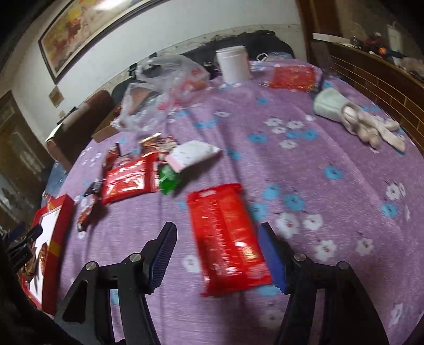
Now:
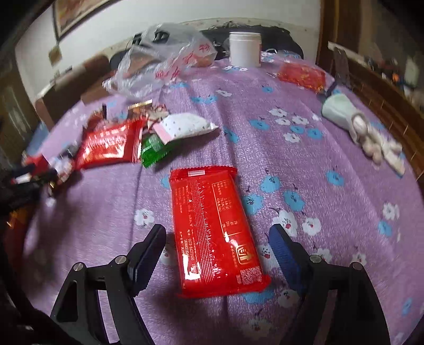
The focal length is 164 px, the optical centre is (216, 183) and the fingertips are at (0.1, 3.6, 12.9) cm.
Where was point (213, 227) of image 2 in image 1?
[225, 235]
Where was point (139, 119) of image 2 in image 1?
[151, 152]
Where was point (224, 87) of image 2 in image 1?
[221, 108]
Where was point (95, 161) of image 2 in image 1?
[118, 195]
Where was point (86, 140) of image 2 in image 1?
[107, 177]
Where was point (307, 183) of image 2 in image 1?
[305, 184]
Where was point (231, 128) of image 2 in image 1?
[233, 147]
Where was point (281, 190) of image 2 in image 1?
[281, 195]
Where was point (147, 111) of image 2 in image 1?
[157, 144]
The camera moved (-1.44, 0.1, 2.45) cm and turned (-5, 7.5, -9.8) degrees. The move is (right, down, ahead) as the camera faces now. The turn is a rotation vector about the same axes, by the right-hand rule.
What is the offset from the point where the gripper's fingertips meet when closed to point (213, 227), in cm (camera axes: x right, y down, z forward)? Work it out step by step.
In image 1: (225, 235)
Lens distortion: small
Without the rotation = (225, 235) rotated by (5, -7.5, 9.8) degrees = (196, 219)
Shift in x = 196 - 213 = -17 px
Pixels from centre = 196 - 216 = -20 px
Depth = (focal length * move right - pixels from centre * move ahead) / shift = (164 * (-1.44) - (-20) * 2.45) / (-17) = (-236.16 - (-49)) / (-17) = -187.16 / (-17) = 11.0 cm
Right of the camera = (x - centre x) * depth / focal length = (213 - 216) * 11.0 / 164 = -0.2 cm
Down from the camera = (y - centre y) * depth / focal length = (227 - 183) * 11.0 / 164 = 3.0 cm
Offset = (right, down, depth) - fingertips = (-0.2, 3.0, 11.0) - (0.1, 3.6, 12.9) = (-0.3, -0.6, -1.9) cm
Between the fingers? maybe
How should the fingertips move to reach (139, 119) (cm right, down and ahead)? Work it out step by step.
In image 1: (151, 152)
Lens distortion: too large to triangulate
Estimated depth: about 20.5 cm
Right of the camera: about -11.1 cm
Down from the camera: about -9.3 cm
Offset = (right, down, depth) - fingertips = (-11.1, -9.3, 20.5) - (0.1, 3.6, 12.9) = (-11.2, -12.9, 7.6) cm
Between the fingers? no
